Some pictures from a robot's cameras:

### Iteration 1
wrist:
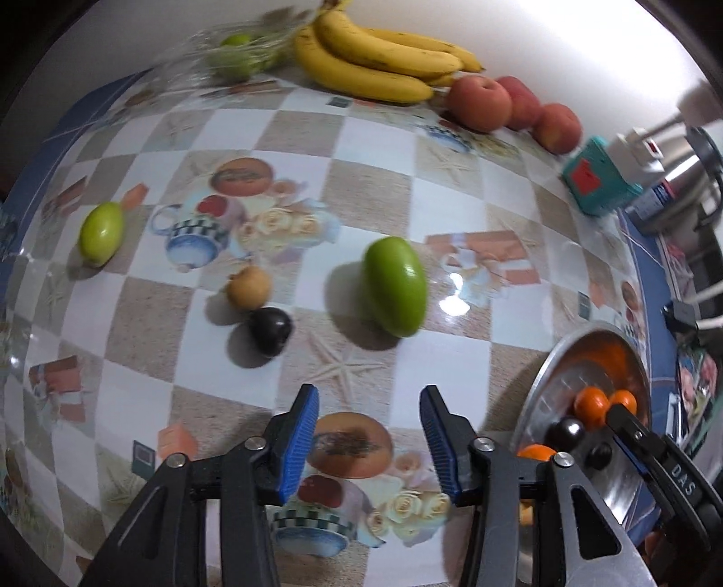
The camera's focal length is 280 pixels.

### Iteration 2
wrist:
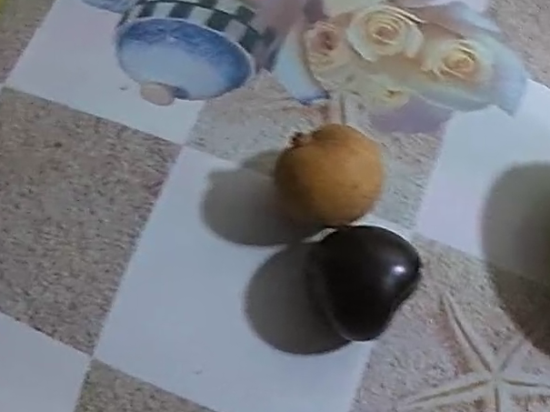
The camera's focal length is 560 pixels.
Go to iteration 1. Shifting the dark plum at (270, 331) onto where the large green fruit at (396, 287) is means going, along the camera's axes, 6 centimetres right, 2 centimetres up and 0 centimetres forward.
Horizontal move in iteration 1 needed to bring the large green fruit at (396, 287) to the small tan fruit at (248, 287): left.
